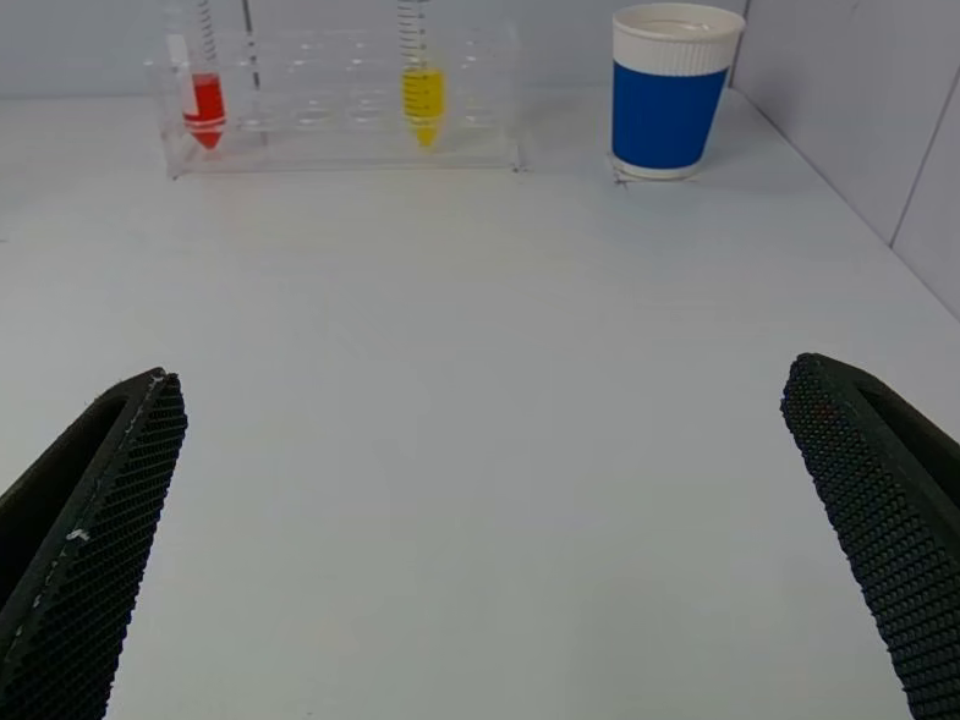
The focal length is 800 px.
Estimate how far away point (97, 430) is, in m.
0.106
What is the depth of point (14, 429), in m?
0.333
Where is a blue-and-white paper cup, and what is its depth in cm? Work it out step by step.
Pixel: (675, 38)
Endpoints: (614, 90), (722, 92)
Size in the image = sqrt((722 - 614)**2 + (92 - 90)**2) = 108 px
Actual size ~ 6.3 cm
Distance from the camera = focal length * actual size / size in the image = 800 * 6.3 / 108 = 46.7 cm
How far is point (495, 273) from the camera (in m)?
0.425
